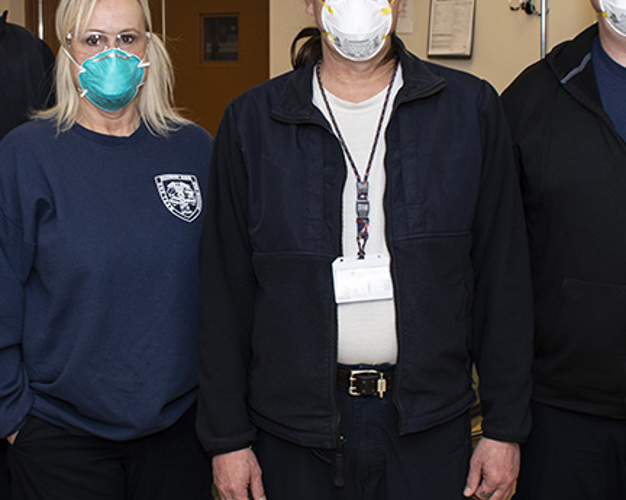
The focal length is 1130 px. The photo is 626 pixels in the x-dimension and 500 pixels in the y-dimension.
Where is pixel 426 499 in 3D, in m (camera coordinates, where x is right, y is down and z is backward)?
(0.19, 0.41, -1.85)

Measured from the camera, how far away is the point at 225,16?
6502 mm

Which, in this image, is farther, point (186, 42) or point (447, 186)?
point (186, 42)

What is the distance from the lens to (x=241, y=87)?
652cm

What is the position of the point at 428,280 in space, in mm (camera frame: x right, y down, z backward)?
(184, 49, -1815)

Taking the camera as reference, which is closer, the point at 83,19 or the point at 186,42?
the point at 83,19

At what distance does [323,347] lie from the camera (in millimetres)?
1819

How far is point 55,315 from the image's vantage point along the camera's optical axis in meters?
1.93

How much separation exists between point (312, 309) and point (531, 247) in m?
0.47

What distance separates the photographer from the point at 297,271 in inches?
71.8

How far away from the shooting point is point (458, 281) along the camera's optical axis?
185 centimetres

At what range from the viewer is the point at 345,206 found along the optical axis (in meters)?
1.84

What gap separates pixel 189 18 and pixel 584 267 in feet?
16.4

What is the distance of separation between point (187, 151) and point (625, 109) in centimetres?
78

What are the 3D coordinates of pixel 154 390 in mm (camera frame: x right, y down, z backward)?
(-275, 244, -1942)

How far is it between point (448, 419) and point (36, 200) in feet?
2.58

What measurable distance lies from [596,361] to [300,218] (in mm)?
590

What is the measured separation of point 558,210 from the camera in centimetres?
199

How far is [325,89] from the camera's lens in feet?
6.35

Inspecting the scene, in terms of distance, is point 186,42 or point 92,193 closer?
point 92,193

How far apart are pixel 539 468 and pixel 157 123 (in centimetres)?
94
